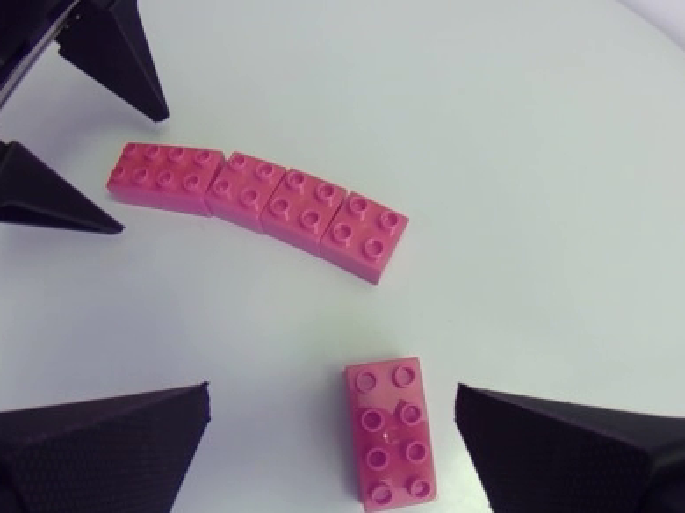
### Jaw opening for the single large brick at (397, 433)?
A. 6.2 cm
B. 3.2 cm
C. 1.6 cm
B

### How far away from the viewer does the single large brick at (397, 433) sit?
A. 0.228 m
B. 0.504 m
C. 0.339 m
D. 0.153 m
D

